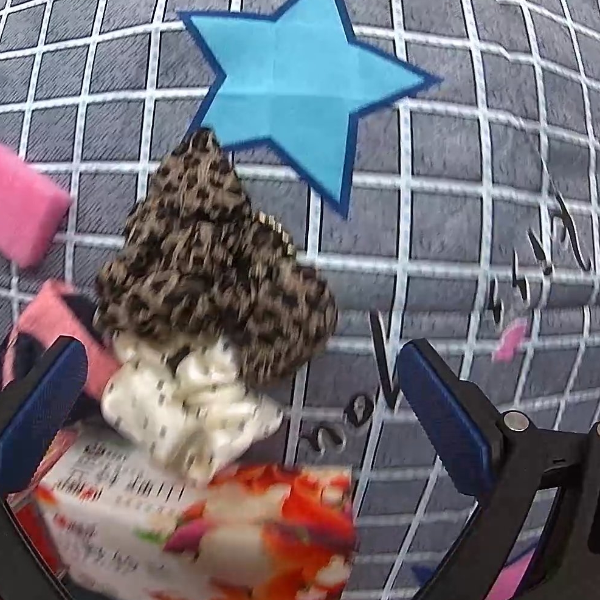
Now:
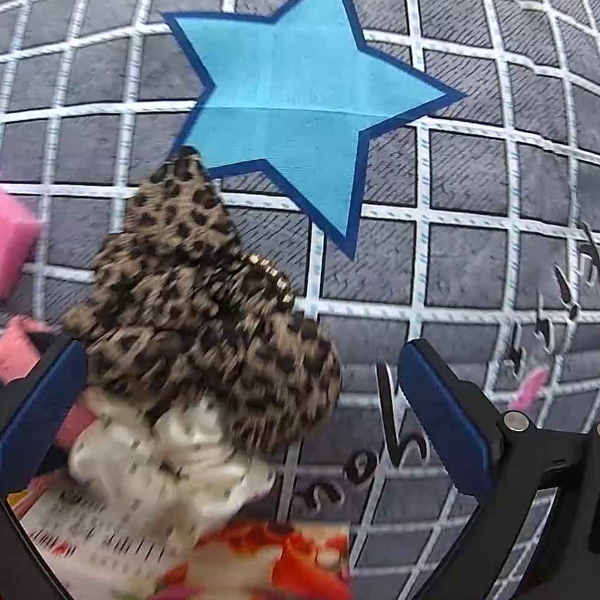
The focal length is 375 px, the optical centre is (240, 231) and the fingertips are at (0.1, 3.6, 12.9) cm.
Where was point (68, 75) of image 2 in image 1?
[92, 66]
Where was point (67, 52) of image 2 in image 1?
[91, 46]
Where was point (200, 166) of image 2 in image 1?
[215, 142]
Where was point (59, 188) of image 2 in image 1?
[87, 165]
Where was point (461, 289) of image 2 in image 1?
[441, 245]
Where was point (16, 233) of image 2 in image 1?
[49, 206]
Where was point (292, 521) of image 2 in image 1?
[299, 464]
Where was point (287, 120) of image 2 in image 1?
[288, 104]
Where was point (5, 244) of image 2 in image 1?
[38, 217]
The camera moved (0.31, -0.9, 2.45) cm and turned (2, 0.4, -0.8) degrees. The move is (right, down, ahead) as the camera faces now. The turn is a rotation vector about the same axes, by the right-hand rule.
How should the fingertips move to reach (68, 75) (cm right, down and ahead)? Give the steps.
Match in image 1: (92, 66)
Lens distortion: too large to triangulate
Estimated depth ≈ 15.5 cm
Right of the camera ≈ -8.2 cm
Down from the camera ≈ -7.5 cm
From the fingertips = (right, down, depth) − fingertips = (-8.2, -7.5, 15.5) − (0.1, 3.6, 12.9) = (-8.3, -11.1, 2.6) cm
Would closing now pinch that exact spot? no
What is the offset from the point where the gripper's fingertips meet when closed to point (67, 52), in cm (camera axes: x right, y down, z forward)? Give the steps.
Match in image 1: (91, 46)
Lens distortion: too large to triangulate
Estimated depth ≈ 15.5 cm
Right of the camera ≈ -8.5 cm
Down from the camera ≈ -8.8 cm
From the fingertips = (right, down, depth) − fingertips = (-8.5, -8.8, 15.5) − (0.1, 3.6, 12.9) = (-8.6, -12.4, 2.6) cm
Would closing now pinch that exact spot? no
